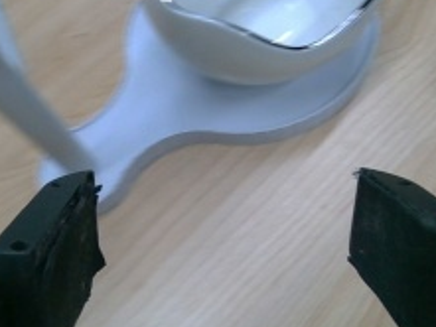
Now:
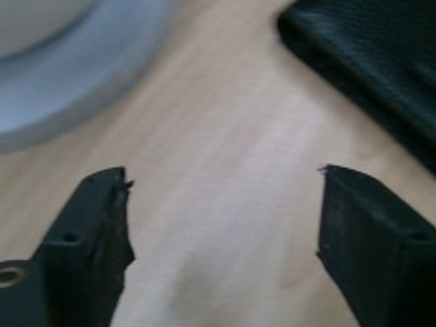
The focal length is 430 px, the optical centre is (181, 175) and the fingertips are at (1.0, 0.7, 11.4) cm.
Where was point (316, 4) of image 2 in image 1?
out of view
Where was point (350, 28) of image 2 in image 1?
out of view
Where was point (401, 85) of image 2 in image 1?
out of view
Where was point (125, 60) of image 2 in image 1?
[346, 93]
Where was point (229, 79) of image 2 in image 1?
[415, 113]
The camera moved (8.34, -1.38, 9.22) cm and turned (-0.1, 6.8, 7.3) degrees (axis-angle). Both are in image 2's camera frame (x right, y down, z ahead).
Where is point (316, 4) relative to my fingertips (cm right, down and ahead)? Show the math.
Same point in image 1: out of view, so can't triangulate
Depth ≈ 16.6 cm
Right of the camera = (x - centre x) * depth / focal length = (316 - 181) * 16.6 / 430 = 5.2 cm
Down from the camera = (y - centre y) * depth / focal length = (4 - 175) * 16.6 / 430 = -6.6 cm
From the fingertips = (right, down, depth) - fingertips = (5.2, -6.6, 16.6) - (1.0, 0.7, 11.4) = (4.2, -7.3, 5.2) cm
Between the fingers? no
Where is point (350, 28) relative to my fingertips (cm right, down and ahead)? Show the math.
Same point in image 1: out of view, so can't triangulate
Depth ≈ 16.1 cm
Right of the camera = (x - centre x) * depth / focal length = (350 - 181) * 16.1 / 430 = 6.3 cm
Down from the camera = (y - centre y) * depth / focal length = (28 - 175) * 16.1 / 430 = -5.5 cm
From the fingertips = (right, down, depth) - fingertips = (6.3, -5.5, 16.1) - (1.0, 0.7, 11.4) = (5.3, -6.2, 4.7) cm
Between the fingers? no
